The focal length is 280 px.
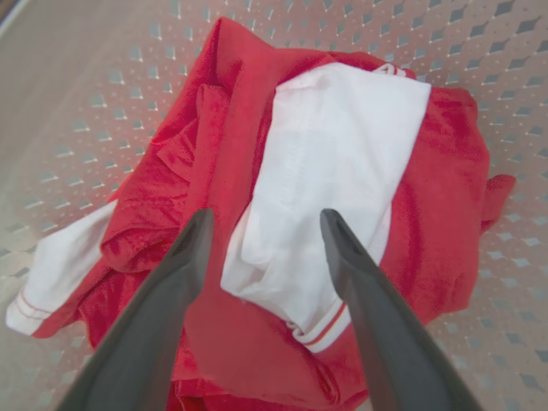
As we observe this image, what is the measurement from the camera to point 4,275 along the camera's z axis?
0.411ft

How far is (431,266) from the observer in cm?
12.8

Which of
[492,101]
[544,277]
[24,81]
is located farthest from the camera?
[492,101]

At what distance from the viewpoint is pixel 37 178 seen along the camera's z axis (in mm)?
120

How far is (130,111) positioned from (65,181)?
4.6 cm

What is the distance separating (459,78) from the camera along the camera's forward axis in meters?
0.16

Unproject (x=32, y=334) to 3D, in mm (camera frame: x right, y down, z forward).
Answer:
(-118, 63, 135)

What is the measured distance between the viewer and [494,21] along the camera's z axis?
123 millimetres

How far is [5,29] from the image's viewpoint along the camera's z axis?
7.8 cm

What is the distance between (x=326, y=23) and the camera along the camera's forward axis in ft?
0.57

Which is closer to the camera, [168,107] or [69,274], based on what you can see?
[69,274]

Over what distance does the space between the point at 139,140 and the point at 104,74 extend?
0.159ft

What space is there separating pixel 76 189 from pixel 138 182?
0.03 metres

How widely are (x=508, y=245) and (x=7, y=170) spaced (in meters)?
0.24

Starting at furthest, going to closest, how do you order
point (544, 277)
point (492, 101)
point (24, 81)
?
point (492, 101) → point (544, 277) → point (24, 81)

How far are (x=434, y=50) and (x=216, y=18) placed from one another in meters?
0.12

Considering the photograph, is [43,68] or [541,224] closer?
[43,68]

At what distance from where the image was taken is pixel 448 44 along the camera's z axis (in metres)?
0.15

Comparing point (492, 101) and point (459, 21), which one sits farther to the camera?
point (492, 101)

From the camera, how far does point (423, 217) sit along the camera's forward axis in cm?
13.2

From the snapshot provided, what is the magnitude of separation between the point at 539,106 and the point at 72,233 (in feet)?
0.81

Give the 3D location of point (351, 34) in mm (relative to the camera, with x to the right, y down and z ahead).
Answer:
(50, -111, 175)

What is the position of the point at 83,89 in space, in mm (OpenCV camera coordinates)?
(-79, -48, 114)
